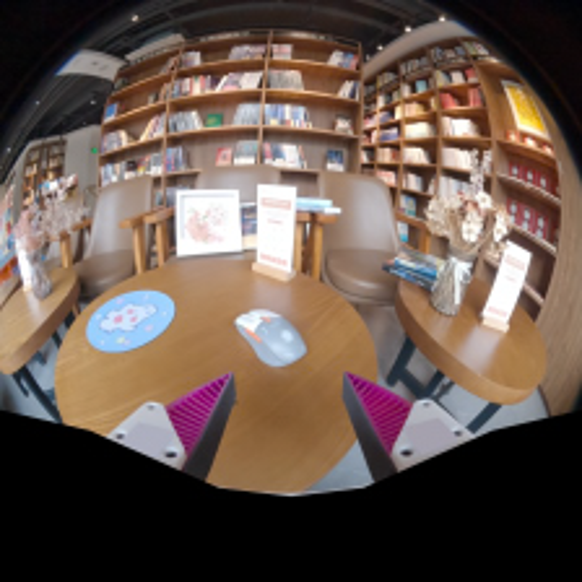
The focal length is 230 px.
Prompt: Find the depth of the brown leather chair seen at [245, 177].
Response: Around 103.2 cm

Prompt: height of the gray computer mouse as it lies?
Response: Around 3.8 cm

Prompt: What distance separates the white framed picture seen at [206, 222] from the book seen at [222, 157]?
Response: Around 135.5 cm

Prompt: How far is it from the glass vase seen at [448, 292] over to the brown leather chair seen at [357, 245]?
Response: Around 75.7 cm

